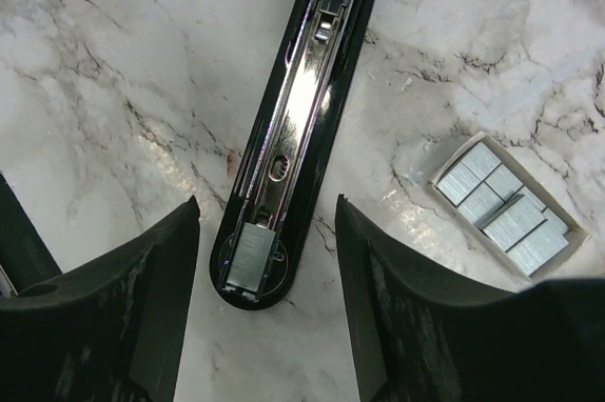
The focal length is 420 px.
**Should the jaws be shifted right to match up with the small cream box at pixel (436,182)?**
Yes.

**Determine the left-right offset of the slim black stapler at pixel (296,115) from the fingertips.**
Around 1.1 cm right.

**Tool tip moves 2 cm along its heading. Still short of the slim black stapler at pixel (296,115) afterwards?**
Yes.

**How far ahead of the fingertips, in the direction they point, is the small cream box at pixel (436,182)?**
2.0 cm along the approach axis.

